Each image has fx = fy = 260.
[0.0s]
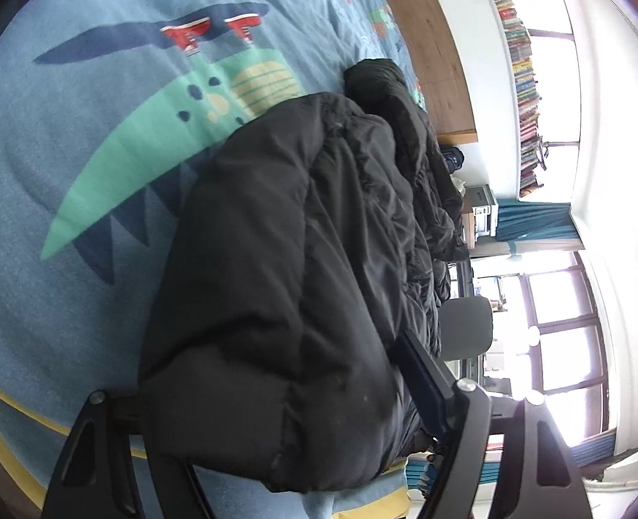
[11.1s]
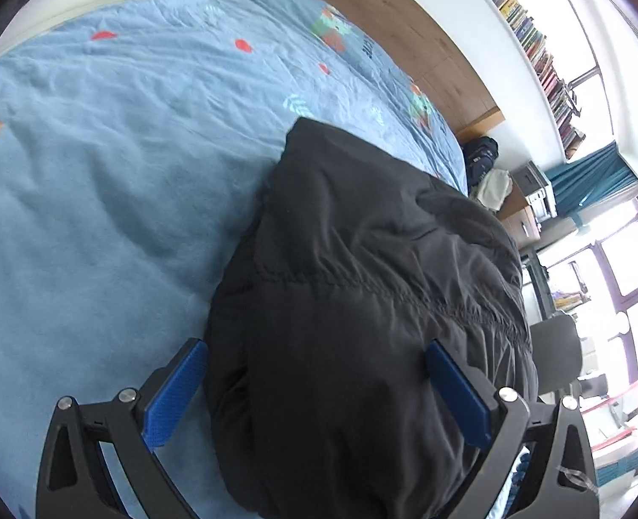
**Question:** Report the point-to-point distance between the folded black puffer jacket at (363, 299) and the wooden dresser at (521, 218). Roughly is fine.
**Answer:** The real-world distance between the folded black puffer jacket at (363, 299) and the wooden dresser at (521, 218) is approximately 1.9 meters.

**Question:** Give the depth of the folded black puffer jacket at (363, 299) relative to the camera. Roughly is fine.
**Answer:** Measured from the camera, the folded black puffer jacket at (363, 299) is 0.1 meters away.

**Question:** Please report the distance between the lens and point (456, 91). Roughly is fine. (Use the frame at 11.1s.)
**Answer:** In camera coordinates, point (456, 91) has a depth of 1.1 meters.

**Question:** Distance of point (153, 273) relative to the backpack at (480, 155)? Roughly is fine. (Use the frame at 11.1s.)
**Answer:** Point (153, 273) lies at a distance from the backpack at (480, 155) of about 1.7 meters.

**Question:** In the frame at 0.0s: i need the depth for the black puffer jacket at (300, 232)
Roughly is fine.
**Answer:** Along the camera's viewing axis, the black puffer jacket at (300, 232) is 0.1 meters out.

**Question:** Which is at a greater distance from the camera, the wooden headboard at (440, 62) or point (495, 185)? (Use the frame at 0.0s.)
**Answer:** Of the wooden headboard at (440, 62) and point (495, 185), the one with the larger depth is point (495, 185).

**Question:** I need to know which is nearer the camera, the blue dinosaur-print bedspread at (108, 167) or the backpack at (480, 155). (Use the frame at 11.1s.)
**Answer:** Looking at the blue dinosaur-print bedspread at (108, 167) and the backpack at (480, 155), what sits nearer the lens is the blue dinosaur-print bedspread.

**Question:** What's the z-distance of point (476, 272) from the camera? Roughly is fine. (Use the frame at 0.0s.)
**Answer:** Relative to the camera, point (476, 272) sits at a depth of 2.2 meters.

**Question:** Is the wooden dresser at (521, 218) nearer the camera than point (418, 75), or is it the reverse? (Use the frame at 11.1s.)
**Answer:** Between the wooden dresser at (521, 218) and point (418, 75), the one that comes first in depth is point (418, 75).

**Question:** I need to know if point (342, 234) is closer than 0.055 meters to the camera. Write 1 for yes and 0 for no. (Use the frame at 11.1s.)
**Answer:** 0

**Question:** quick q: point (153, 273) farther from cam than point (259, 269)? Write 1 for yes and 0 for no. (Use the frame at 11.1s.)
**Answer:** 1

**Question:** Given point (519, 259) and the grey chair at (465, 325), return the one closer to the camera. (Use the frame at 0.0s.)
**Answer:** Point (519, 259) and the grey chair at (465, 325) differ in depth, and the closer of them is the grey chair at (465, 325).

